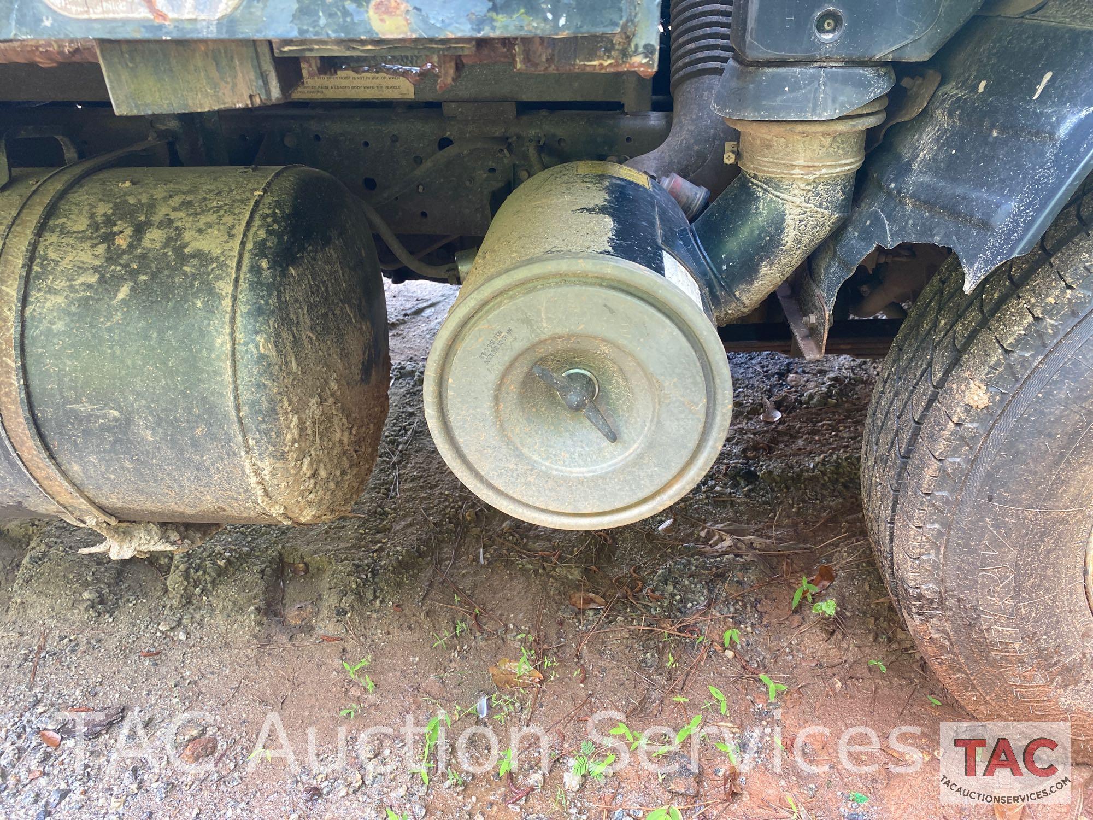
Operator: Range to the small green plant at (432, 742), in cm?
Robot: 105.9 cm.
